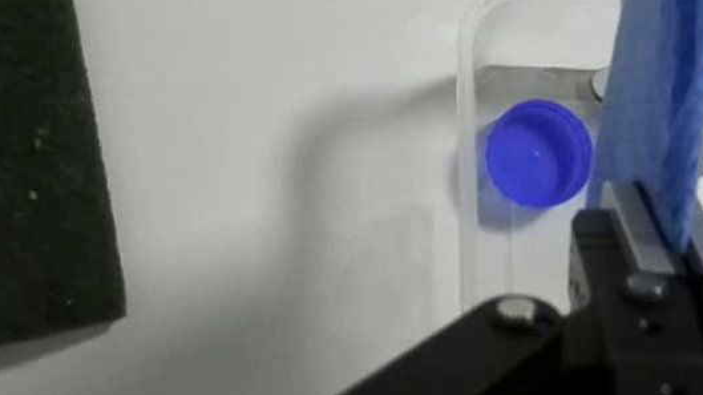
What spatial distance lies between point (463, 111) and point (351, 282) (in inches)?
2.93

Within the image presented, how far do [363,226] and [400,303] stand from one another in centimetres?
3.0

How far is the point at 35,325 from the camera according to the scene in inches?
12.83

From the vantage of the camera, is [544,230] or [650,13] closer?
[650,13]

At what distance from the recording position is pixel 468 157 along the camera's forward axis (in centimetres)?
35.2

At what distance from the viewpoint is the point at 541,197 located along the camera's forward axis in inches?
13.76

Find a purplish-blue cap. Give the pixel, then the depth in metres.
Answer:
[540, 152], 0.352 metres

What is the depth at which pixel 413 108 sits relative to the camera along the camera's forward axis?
1.176 ft

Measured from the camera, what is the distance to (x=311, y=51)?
35.8cm

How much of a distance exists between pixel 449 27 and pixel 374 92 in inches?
1.53

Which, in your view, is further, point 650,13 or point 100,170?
point 100,170

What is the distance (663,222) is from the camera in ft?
0.483

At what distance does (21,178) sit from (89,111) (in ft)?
0.102

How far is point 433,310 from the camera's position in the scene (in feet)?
1.146

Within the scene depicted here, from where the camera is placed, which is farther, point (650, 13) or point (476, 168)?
point (476, 168)

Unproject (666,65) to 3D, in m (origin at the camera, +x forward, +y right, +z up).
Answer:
(0.150, 0.051, 0.021)

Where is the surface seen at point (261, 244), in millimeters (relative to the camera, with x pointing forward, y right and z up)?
(348, -30, -16)

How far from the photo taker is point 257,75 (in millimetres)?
356
